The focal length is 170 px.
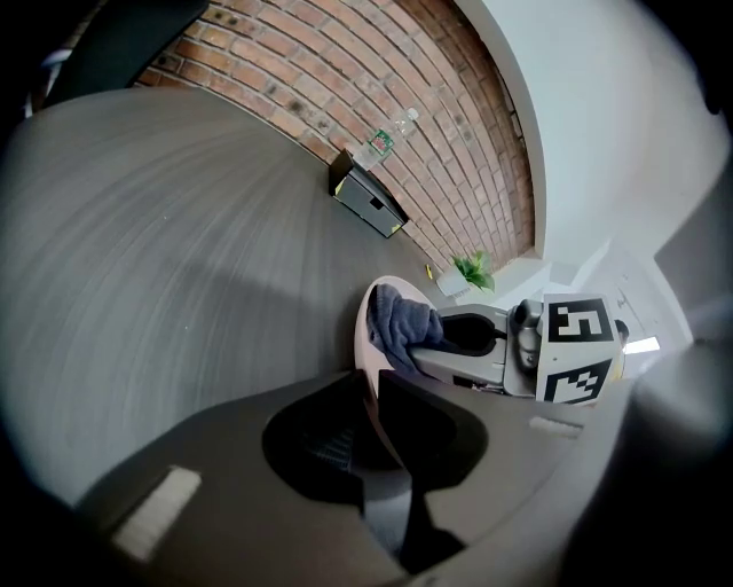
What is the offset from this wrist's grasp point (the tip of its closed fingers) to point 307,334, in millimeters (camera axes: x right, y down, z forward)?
(-55, -17, 21)

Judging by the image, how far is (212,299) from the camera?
3.51 inches

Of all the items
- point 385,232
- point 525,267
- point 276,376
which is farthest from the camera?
point 525,267

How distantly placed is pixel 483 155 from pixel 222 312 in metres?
0.887

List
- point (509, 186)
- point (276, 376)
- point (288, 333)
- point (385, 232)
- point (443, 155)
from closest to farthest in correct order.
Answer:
1. point (276, 376)
2. point (288, 333)
3. point (385, 232)
4. point (443, 155)
5. point (509, 186)

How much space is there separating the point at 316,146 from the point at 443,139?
0.431m

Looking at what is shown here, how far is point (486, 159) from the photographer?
525mm

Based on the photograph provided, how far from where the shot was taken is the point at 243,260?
121 millimetres

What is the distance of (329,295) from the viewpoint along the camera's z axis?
0.576 ft

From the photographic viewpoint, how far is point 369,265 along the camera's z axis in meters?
0.286

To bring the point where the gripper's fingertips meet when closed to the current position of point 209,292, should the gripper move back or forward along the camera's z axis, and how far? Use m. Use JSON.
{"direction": "back", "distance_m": 0.020}

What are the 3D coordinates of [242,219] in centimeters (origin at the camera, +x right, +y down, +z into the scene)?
(-12.0, -6.6, 13.9)

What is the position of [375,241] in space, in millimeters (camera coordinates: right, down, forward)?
(18, -106, 379)

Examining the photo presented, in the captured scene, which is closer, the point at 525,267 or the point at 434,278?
the point at 434,278

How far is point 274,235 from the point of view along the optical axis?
16.2 centimetres

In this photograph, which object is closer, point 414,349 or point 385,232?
point 414,349

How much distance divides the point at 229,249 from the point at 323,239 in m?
0.128

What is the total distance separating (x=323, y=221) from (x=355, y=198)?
14.9 cm

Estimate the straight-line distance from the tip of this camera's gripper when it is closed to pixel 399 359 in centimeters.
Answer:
6.1

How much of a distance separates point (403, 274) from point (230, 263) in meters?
0.345

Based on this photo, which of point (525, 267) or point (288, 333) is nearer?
point (288, 333)

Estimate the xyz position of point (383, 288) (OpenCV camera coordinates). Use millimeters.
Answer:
(17, 0, 182)

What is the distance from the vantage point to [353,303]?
7.82 inches

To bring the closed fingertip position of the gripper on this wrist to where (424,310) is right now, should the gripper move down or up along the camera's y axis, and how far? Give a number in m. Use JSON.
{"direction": "up", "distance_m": 0.031}

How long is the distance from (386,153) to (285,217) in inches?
19.56

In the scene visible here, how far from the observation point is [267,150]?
0.834 ft

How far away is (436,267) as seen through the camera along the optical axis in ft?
2.939
